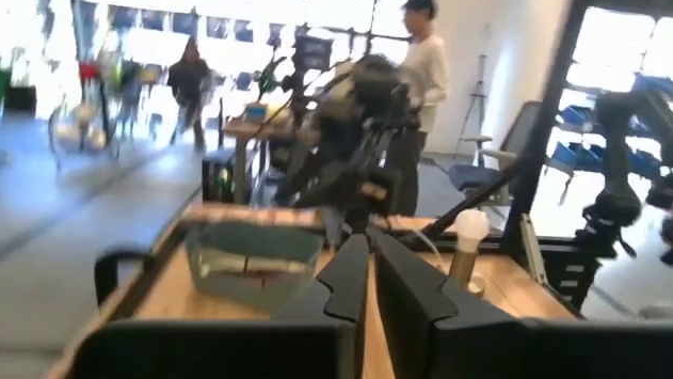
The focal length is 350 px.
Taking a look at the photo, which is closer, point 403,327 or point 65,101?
point 403,327

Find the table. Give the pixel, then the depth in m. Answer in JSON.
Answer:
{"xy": [178, 293], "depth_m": 0.549}

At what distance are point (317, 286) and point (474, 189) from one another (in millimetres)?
2531

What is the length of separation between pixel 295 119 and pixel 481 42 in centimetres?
316.1

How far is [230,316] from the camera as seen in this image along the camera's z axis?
512 millimetres

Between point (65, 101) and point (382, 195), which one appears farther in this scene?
point (65, 101)

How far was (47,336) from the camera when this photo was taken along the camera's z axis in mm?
1458

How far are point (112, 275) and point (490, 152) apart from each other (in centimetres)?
227.7

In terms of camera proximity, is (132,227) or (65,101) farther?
(65,101)

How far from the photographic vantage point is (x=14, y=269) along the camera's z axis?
1.85 metres

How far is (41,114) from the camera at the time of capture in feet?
12.97

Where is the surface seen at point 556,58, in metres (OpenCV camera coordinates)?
(0.419, -0.250, 0.649)

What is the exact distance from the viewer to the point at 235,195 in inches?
81.65

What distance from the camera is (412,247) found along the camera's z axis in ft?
2.47

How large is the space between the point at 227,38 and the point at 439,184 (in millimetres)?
2784

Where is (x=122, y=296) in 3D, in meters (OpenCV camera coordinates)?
(-0.317, 0.158, 0.509)

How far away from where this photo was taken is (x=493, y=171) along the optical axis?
8.579 feet

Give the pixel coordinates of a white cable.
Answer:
(427,241)

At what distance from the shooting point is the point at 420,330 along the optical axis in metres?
0.06
